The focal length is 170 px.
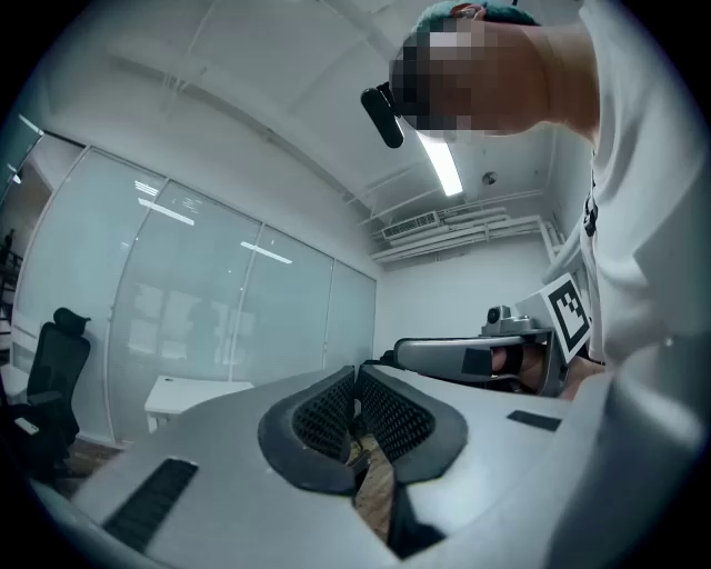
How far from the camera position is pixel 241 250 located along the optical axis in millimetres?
1313

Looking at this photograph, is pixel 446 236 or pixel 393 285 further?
pixel 393 285

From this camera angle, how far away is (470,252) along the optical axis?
210.6 cm

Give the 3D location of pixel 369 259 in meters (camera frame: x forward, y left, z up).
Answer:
(2.622, -0.183, 0.400)

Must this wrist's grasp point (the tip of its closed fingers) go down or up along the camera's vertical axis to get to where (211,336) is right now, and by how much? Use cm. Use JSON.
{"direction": "down", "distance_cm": 36.2}

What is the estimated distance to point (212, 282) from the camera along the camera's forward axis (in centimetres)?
111.2

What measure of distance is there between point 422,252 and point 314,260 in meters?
1.489

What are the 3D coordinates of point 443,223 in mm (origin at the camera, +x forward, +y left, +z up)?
(1936, -1100, 779)

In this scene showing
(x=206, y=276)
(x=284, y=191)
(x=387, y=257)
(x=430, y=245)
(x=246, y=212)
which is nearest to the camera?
(x=206, y=276)

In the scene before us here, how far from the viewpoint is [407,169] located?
5.466 feet

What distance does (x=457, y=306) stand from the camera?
80.57 inches

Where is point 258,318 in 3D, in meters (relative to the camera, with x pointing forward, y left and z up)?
(1.373, 0.901, -0.306)

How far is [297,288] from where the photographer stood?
1696 millimetres

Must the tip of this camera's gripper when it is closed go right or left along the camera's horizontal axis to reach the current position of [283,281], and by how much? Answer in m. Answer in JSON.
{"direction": "left", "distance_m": 0.748}

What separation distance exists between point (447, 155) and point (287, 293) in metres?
1.866

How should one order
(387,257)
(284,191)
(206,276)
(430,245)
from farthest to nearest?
(387,257)
(430,245)
(284,191)
(206,276)

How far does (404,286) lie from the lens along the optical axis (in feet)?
8.410

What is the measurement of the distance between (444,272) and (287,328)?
2171 mm

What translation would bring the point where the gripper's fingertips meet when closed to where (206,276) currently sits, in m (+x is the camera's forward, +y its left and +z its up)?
(0.964, 1.227, 0.122)

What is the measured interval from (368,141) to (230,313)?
2110 mm

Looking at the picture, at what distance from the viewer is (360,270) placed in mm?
2447

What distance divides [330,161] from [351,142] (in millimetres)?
353

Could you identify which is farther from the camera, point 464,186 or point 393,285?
point 393,285

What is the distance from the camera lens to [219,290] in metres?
1.152

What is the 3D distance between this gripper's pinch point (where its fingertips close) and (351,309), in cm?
217.3

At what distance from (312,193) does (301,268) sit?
0.976 m

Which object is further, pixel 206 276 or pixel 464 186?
pixel 464 186
